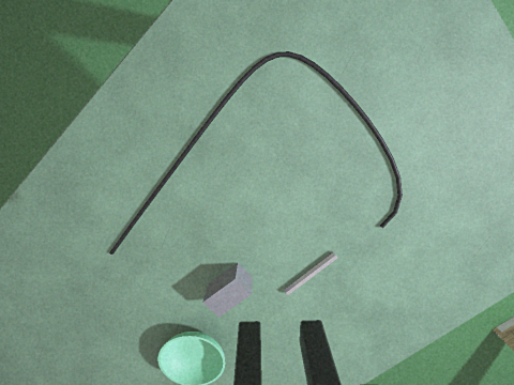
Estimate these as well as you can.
fingertip-to-bowl seen at (192, 358) displacement: Left by 10.8 centimeters / down by 25.3 centimeters / forward by 20.9 centimeters
the driver bit seen at (311, 273) left or right of hand: Right
TCP lateral offset to the block seen at (228, 290): Left by 4.5 centimeters
end effector lateral offset to the spot at pixel (180, 354): Left by 12.4 centimeters
the spot at pixel (176, 186) left/right of gripper: Left
the spot at pixel (44, 189) lateral offset from jaws: Left by 26.2 centimeters
approach-axis distance from fingertips to the spot at pixel (176, 186): 20.9 centimeters
